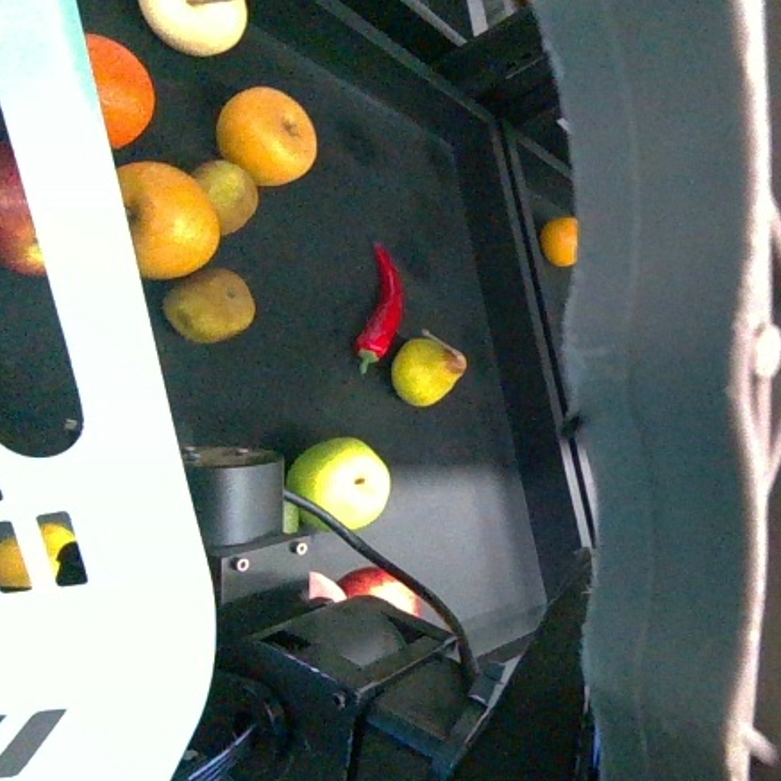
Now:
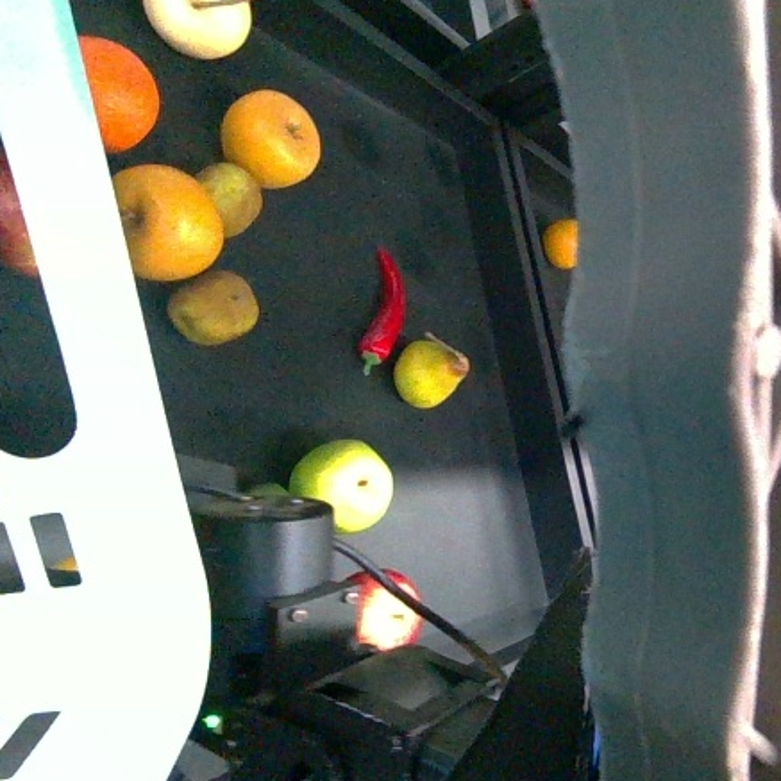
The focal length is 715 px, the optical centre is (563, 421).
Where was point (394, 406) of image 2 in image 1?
[391, 404]
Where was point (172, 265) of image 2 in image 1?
[168, 263]
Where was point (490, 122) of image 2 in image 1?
[487, 119]
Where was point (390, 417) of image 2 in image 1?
[387, 415]
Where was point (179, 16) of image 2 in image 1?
[174, 13]
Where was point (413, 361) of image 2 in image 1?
[411, 359]
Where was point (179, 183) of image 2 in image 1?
[174, 180]
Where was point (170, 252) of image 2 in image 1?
[166, 250]
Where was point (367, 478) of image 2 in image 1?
[364, 476]
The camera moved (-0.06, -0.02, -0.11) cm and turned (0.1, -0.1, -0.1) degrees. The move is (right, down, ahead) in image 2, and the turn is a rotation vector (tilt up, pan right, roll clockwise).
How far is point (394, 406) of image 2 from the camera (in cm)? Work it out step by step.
Same point in image 1: (391, 404)
Lens distortion: small
Without the rotation = (391, 404) rotated by (-0.1, 0.1, 0.1) degrees = (392, 405)
Parallax in x = 392 - 394 = -2 px, too small to triangulate
Estimated depth ≈ 73.8 cm
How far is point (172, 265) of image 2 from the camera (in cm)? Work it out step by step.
Same point in image 1: (168, 263)
Lens distortion: small
Without the rotation = (168, 263) rotated by (-0.1, 0.1, 0.1) degrees = (170, 264)
Parallax in x = 170 - 172 = -2 px, too small to triangulate
Estimated depth ≈ 49.8 cm
